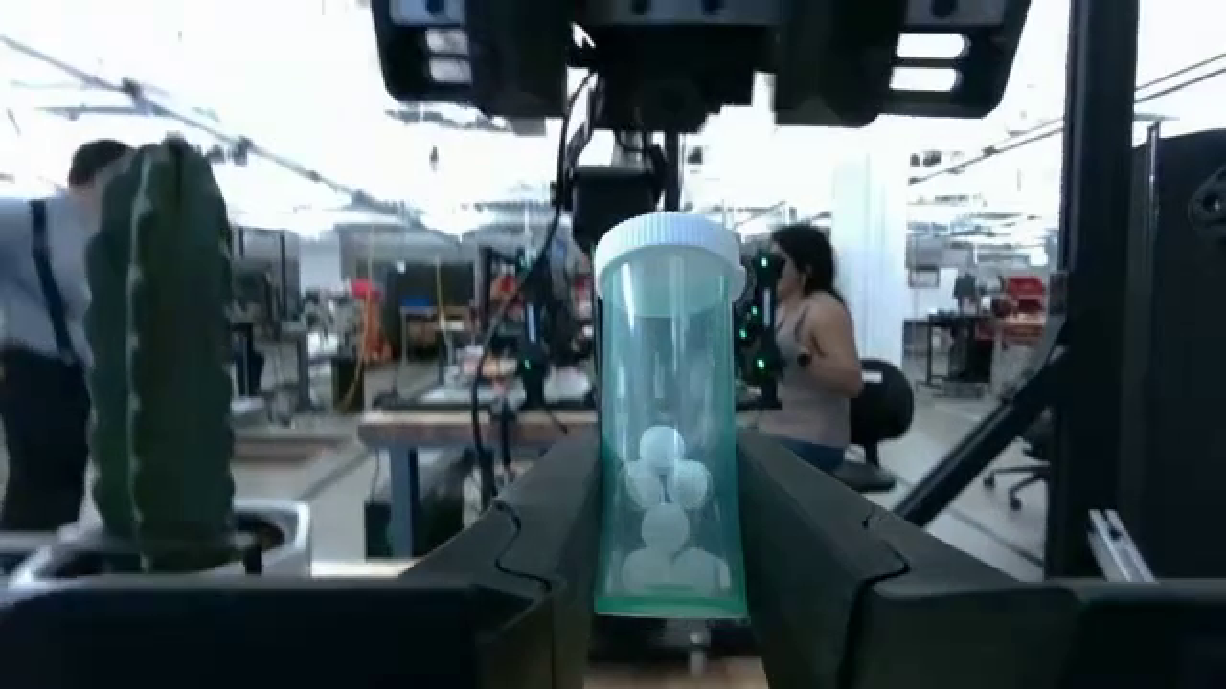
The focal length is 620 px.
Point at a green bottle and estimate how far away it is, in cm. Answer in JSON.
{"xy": [667, 422], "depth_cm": 9.9}
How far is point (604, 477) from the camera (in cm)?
9.7
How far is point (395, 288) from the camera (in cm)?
506.1
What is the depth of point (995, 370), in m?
5.310
